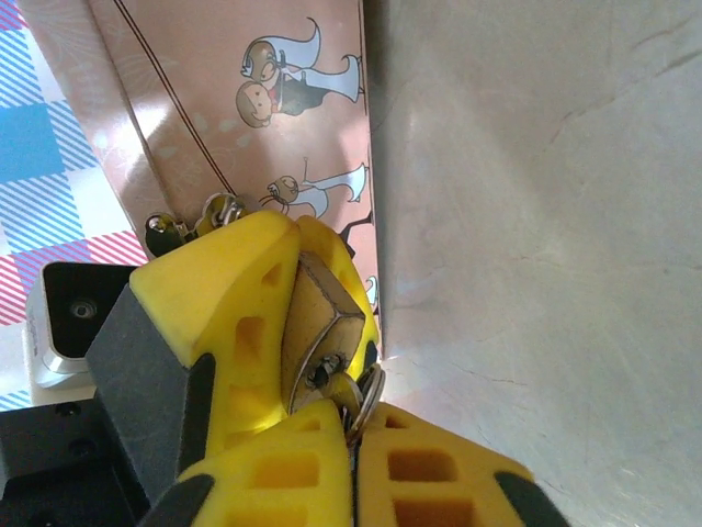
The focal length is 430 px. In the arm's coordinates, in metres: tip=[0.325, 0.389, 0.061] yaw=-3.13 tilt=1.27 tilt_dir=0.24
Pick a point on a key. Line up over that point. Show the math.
Key: at (347, 391)
Going straight down, the gripper lands at: (352, 427)
Error right in the picture ≈ -0.003 m
Error up in the picture ≈ 0.009 m
Picture right, in the arm's axes = (cos(yaw), sin(yaw)) = (cos(-3.13), sin(-3.13)) = (-1.000, -0.012)
Picture up, in the arm's axes = (-sin(yaw), cos(yaw)) = (0.012, -1.000)
Move = error right × picture right + error up × picture up = -0.003 × (-1.000, -0.012) + 0.009 × (0.012, -1.000) = (0.003, -0.009) m
Goal = tip + move = (0.325, 0.389) + (0.003, -0.009) = (0.328, 0.380) m
Distance to move = √(0.003² + (-0.009)²) = 0.009 m
Lined up already (within 0.02 m)? 0.009 < 0.02, so yes
